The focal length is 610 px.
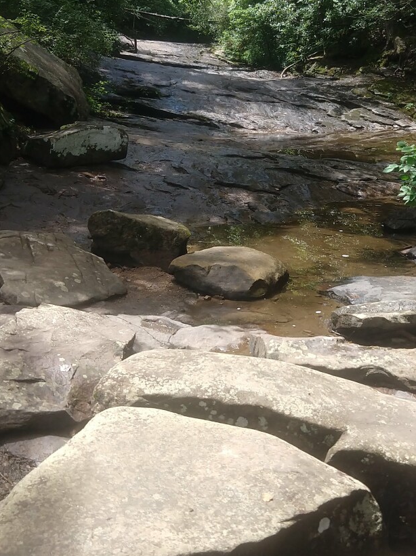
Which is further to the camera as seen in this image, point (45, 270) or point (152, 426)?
point (45, 270)

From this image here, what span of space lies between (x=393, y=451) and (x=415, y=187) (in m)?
4.18

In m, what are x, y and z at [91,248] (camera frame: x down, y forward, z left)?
(-0.32, 6.33, 1.16)

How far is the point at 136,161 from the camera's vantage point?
9.25 metres

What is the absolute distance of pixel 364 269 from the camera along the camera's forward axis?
6.15 metres

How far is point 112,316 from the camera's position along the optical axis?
15.1ft

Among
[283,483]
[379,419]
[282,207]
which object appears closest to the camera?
[283,483]

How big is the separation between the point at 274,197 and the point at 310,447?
604cm

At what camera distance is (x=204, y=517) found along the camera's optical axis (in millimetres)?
2115

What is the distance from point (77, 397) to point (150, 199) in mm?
5041

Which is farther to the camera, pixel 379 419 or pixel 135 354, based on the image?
pixel 135 354

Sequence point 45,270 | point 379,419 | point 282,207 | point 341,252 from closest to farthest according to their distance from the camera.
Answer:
point 379,419 → point 45,270 → point 341,252 → point 282,207

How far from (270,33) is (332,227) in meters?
14.0

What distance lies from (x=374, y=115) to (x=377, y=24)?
358 centimetres

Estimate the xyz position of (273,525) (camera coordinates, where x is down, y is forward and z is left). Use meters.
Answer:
(0.81, 2.10, -0.22)

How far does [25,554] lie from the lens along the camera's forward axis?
6.52ft

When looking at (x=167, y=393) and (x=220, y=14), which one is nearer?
(x=167, y=393)

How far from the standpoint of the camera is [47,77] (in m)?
8.90

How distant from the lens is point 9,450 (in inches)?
121

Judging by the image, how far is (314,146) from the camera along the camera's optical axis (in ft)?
36.8

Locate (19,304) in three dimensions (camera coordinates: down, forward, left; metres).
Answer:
(0.18, 4.78, 1.39)

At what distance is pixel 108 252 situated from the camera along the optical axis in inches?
245

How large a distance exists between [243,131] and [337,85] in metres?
4.67
